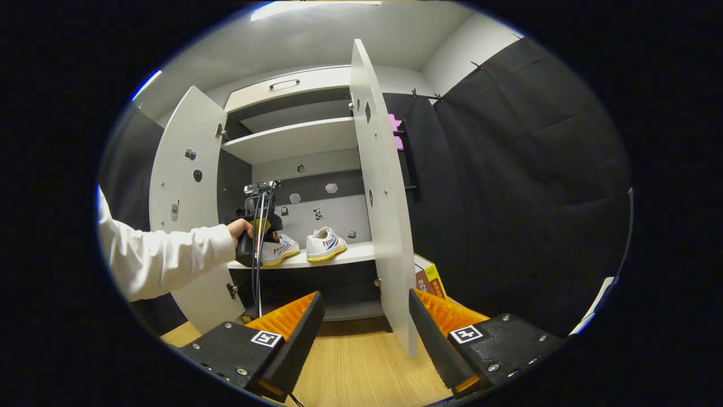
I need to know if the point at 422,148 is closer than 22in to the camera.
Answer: no
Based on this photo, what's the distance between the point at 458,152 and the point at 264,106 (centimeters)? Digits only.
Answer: 102.3
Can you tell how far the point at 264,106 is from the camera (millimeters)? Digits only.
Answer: 491
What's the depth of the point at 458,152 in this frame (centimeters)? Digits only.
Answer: 91.7
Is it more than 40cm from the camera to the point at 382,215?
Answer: no
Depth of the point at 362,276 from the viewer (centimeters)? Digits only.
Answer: 75.1
